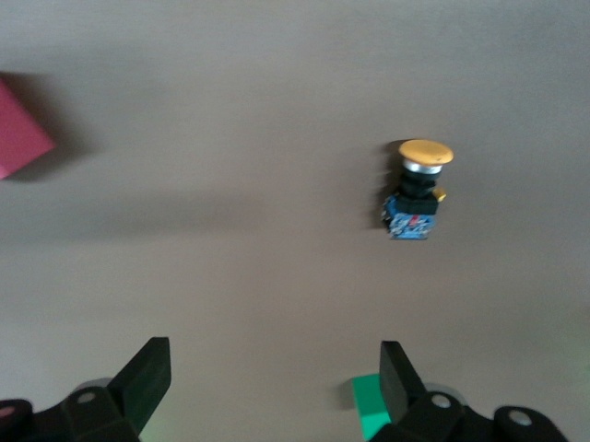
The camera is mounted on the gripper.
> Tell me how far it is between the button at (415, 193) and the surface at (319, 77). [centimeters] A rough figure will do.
11
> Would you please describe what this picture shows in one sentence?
Two black gripper fingers reach in from the bottom over a plain grey surface that holds a push button with a yellow top and a blue base, a pinkish-red block at the left edge and a green block partly hidden by the right finger.
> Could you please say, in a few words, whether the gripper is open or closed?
The gripper is open.
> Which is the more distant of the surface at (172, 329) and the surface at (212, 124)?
surface at (172, 329)
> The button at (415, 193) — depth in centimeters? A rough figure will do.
28
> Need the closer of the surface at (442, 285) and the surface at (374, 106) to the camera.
surface at (374, 106)
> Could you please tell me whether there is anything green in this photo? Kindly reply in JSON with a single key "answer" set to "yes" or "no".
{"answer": "yes"}
